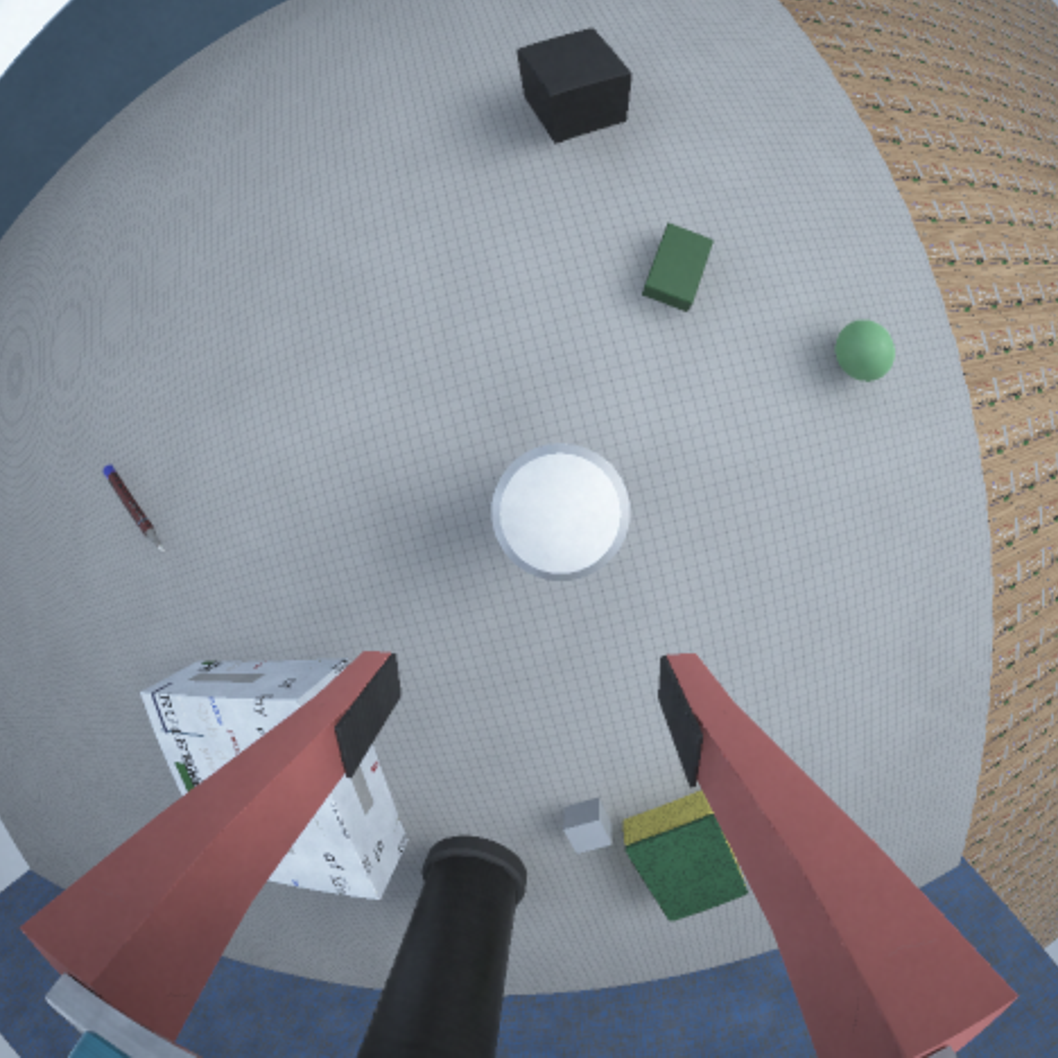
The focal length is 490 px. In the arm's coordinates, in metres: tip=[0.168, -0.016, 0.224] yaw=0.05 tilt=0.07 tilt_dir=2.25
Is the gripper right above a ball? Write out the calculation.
Ball: at (864, 351)
Where the gripper would land: (559, 555)
Error right in the image ≈ 0.198 m
Error up in the image ≈ 0.134 m
Image right, in the arm's axes = (cos(yaw), sin(yaw)) = (cos(0.05), sin(0.05)) = (0.999, 0.050)
Image up, in the arm's axes = (-sin(yaw), cos(yaw)) = (-0.050, 0.999)
Move = error right × image right + error up × image up = 0.198 × (0.999, 0.050) + 0.134 × (-0.050, 0.999) = (0.191, 0.144) m
New position = tip + move = (0.168, -0.016) + (0.191, 0.144) = (0.359, 0.128) m
Length of the move = √(0.191² + 0.144²) = 0.239 m
Lined up (within 0.02 m)? 0.239 ≥ 0.02, so no
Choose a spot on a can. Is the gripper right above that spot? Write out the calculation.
Can: at (561, 512)
Where the gripper would land: (559, 555)
Error right in the image ≈ 0.008 m
Error up in the image ≈ 0.041 m
Image right, in the arm's axes = (cos(yaw), sin(yaw)) = (cos(0.05), sin(0.05)) = (0.999, 0.050)
Image up, in the arm's axes = (-sin(yaw), cos(yaw)) = (-0.050, 0.999)
Move = error right × image right + error up × image up = 0.008 × (0.999, 0.050) + 0.041 × (-0.050, 0.999) = (0.006, 0.041) m
New position = tip + move = (0.168, -0.016) + (0.006, 0.041) = (0.174, 0.025) m
Length of the move = √(0.006² + 0.041²) = 0.041 m
Lined up (within 0.02 m)? 0.041 ≥ 0.02, so no
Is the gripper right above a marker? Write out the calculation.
Marker: at (132, 505)
Where the gripper would land: (559, 555)
Error right in the image ≈ -0.380 m
Error up in the image ≈ 0.039 m
Image right, in the arm's axes = (cos(yaw), sin(yaw)) = (cos(0.05), sin(0.05)) = (0.999, 0.050)
Image up, in the arm's axes = (-sin(yaw), cos(yaw)) = (-0.050, 0.999)
Move = error right × image right + error up × image up = -0.380 × (0.999, 0.050) + 0.039 × (-0.050, 0.999) = (-0.382, 0.020) m
New position = tip + move = (0.168, -0.016) + (-0.382, 0.020) = (-0.214, 0.004) m
Length of the move = √((-0.382)² + 0.020²) = 0.383 m
Lined up (within 0.02 m)? 0.383 ≥ 0.02, so no
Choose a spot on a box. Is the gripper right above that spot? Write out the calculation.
Box: at (238, 713)
Where the gripper would land: (559, 555)
Error right in the image ≈ -0.211 m
Error up in the image ≈ -0.098 m
Image right, in the arm's axes = (cos(yaw), sin(yaw)) = (cos(0.05), sin(0.05)) = (0.999, 0.050)
Image up, in the arm's axes = (-sin(yaw), cos(yaw)) = (-0.050, 0.999)
Move = error right × image right + error up × image up = -0.211 × (0.999, 0.050) + (-0.098) × (-0.050, 0.999) = (-0.206, -0.108) m
New position = tip + move = (0.168, -0.016) + (-0.206, -0.108) = (-0.038, -0.124) m
Length of the move = √((-0.206)² + (-0.108)²) = 0.233 m
Lined up (within 0.02 m)? 0.233 ≥ 0.02, so no
